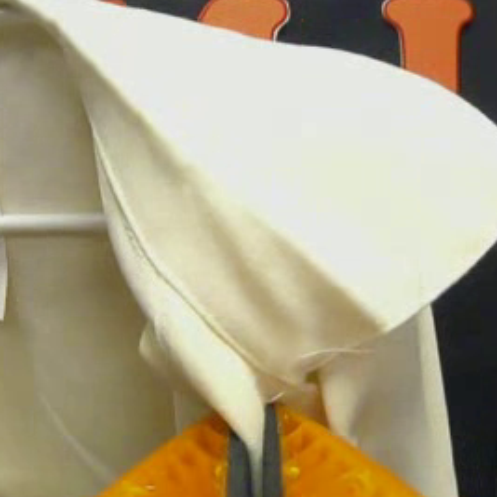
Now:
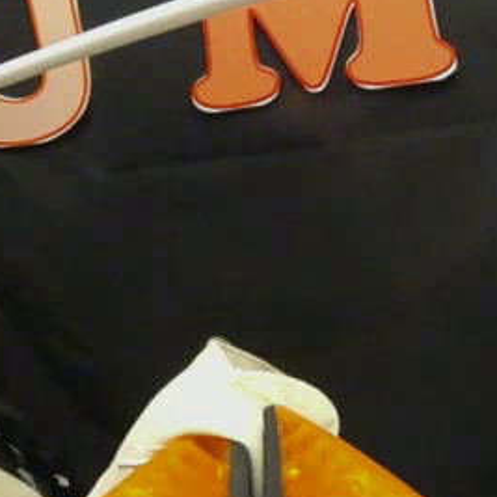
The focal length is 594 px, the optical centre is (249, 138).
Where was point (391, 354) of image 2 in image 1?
hidden
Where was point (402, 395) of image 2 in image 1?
hidden
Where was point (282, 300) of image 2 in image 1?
hidden
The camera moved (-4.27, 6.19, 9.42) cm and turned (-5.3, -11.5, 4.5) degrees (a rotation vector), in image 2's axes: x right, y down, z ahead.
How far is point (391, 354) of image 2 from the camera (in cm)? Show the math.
Match in image 1: hidden, so can't triangulate
Depth by eye ≈ 80.2 cm
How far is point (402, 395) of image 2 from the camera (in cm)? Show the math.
Match in image 1: hidden, so can't triangulate
Depth by eye ≈ 80.7 cm
